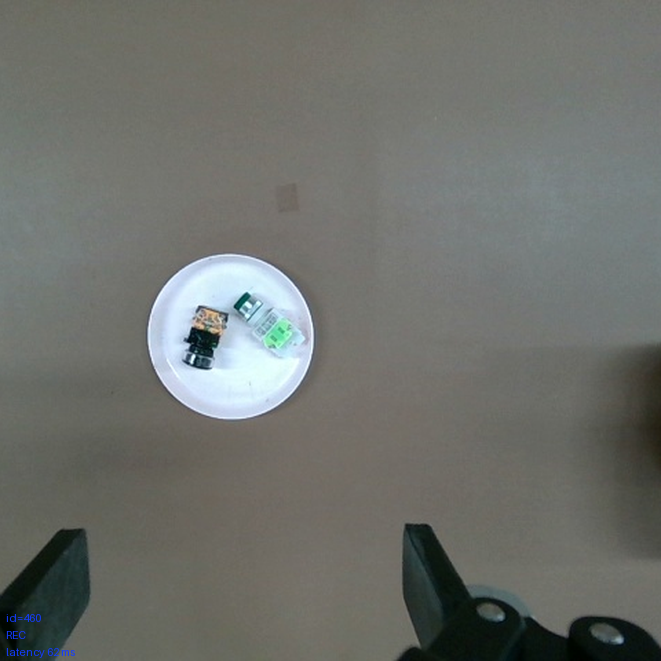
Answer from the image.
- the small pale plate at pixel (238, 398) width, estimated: 18.8 centimetres
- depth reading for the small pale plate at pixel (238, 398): 61.8 centimetres
